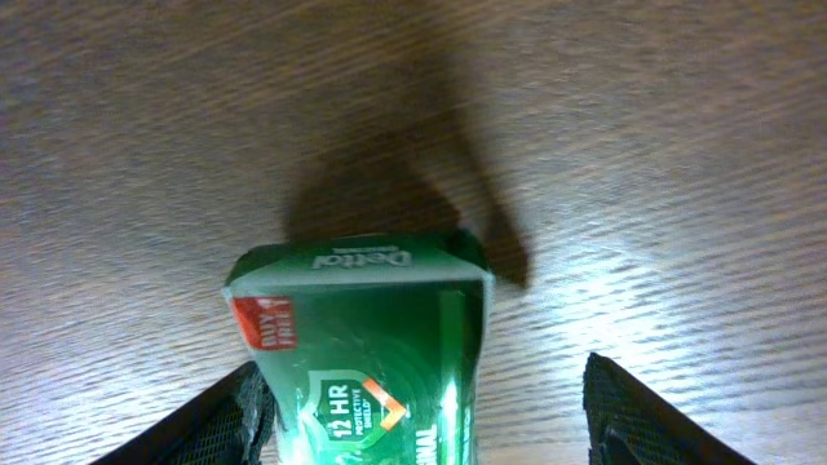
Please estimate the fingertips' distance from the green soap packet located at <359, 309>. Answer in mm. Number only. 26
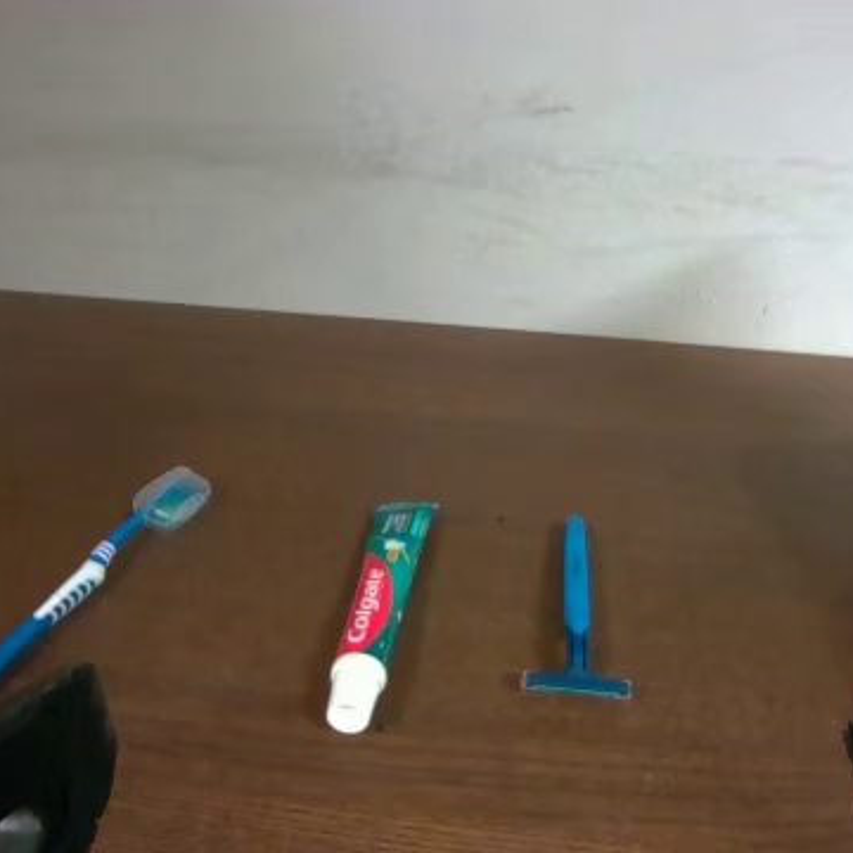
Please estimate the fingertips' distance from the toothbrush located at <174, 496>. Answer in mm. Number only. 336
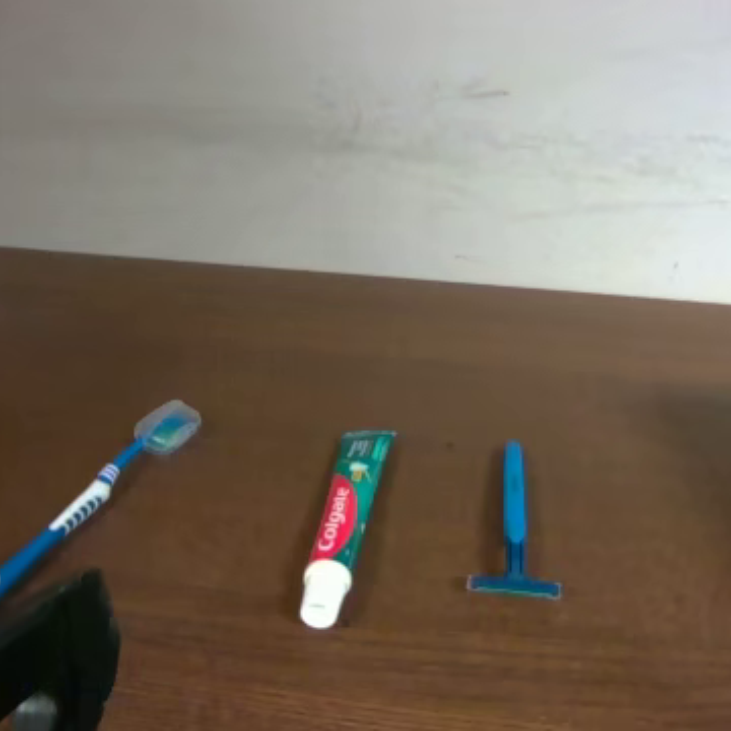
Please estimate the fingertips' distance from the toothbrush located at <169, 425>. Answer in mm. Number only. 336
